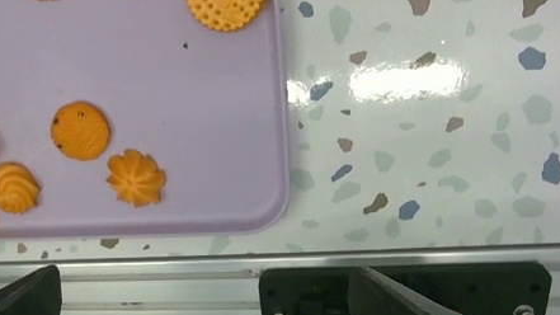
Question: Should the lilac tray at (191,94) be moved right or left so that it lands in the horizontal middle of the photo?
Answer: Right

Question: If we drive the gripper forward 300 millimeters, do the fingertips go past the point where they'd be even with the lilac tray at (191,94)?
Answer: Yes

